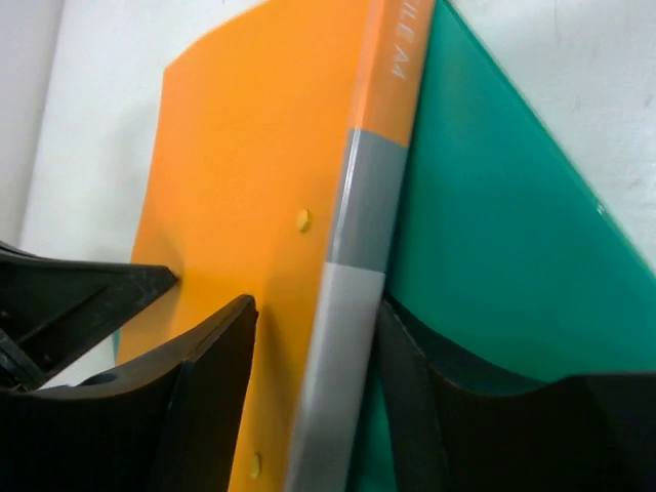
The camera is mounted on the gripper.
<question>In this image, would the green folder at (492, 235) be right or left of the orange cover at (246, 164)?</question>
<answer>Right</answer>
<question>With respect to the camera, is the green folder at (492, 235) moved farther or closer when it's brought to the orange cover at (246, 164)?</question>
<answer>Farther</answer>
